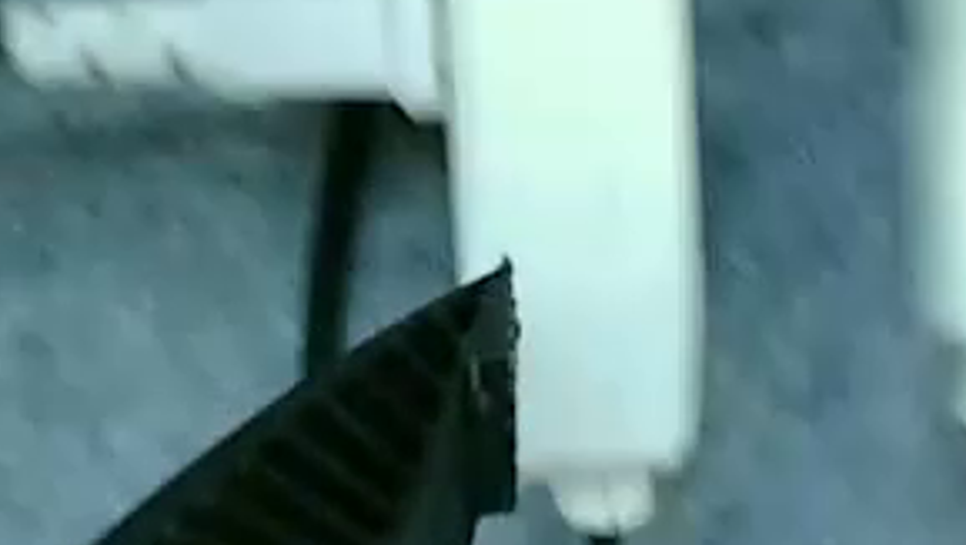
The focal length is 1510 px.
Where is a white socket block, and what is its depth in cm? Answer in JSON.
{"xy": [569, 1], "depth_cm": 12.4}
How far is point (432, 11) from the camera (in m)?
0.127
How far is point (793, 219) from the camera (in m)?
0.152
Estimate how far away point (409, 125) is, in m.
0.160
